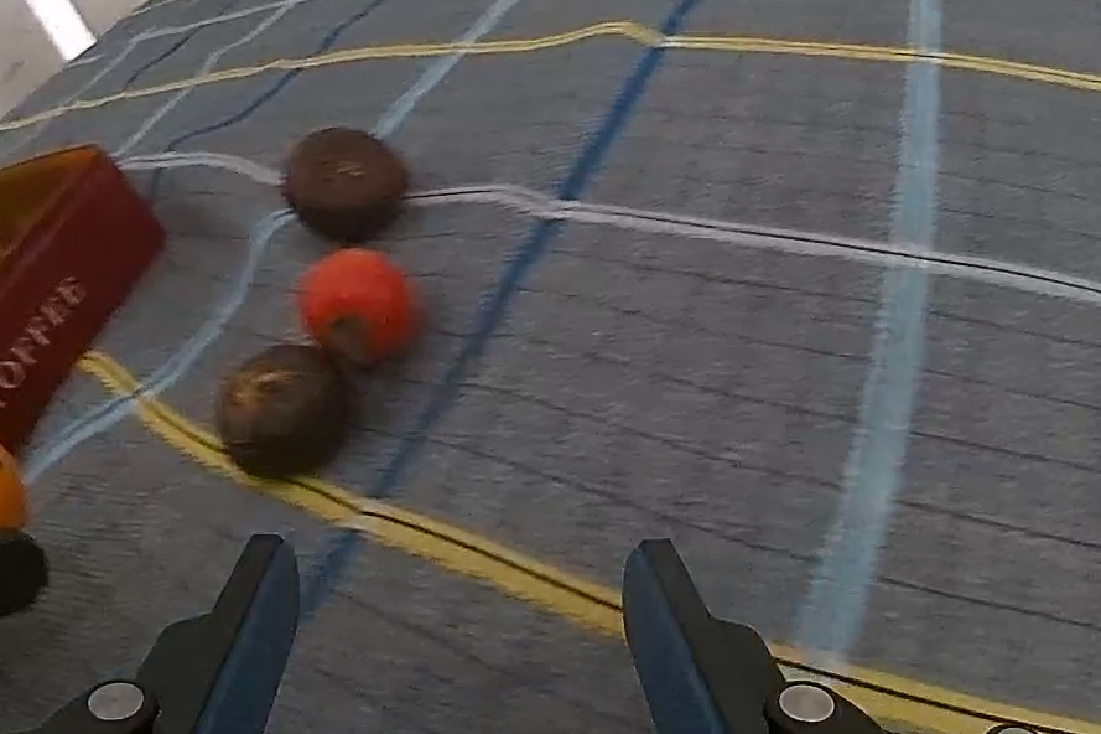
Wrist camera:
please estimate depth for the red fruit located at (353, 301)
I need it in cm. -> About 19.1 cm.
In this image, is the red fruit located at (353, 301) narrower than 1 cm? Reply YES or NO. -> NO.
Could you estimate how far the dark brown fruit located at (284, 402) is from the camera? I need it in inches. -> About 7.1 in.
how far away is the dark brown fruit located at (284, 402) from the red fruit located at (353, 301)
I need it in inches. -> About 1.2 in.
